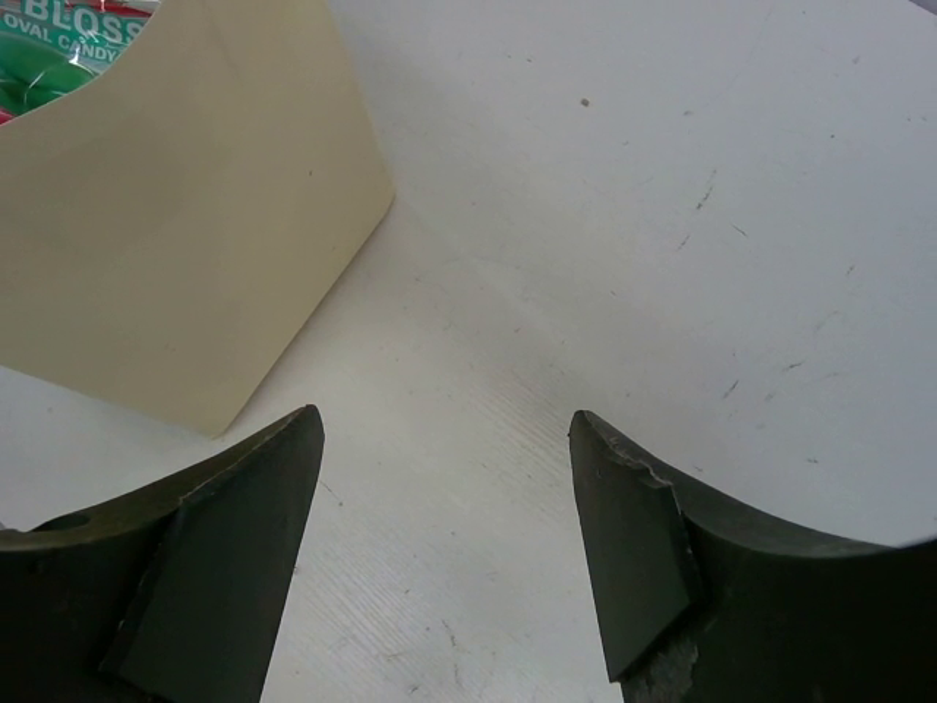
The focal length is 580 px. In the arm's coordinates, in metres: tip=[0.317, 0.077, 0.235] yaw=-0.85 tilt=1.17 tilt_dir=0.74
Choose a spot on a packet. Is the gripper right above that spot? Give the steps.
Packet: pixel (56, 43)
Going straight down, the gripper lands at: (472, 484)
Gap right in the picture ≈ -0.156 m
Gap up in the picture ≈ 0.151 m
Picture right, in the arm's axes = (cos(yaw), sin(yaw)) = (cos(-0.85), sin(-0.85)) = (0.660, -0.751)
Picture up, in the arm's axes = (-sin(yaw), cos(yaw)) = (0.751, 0.660)
Move = gap right × picture right + gap up × picture up = -0.156 × (0.660, -0.751) + 0.151 × (0.751, 0.660) = (0.010, 0.217) m
New position = tip + move = (0.317, 0.077) + (0.010, 0.217) = (0.327, 0.294) m
Length of the move = √(0.010² + 0.217²) = 0.217 m
Lined up (within 0.02 m)? 0.217 ≥ 0.02, so no
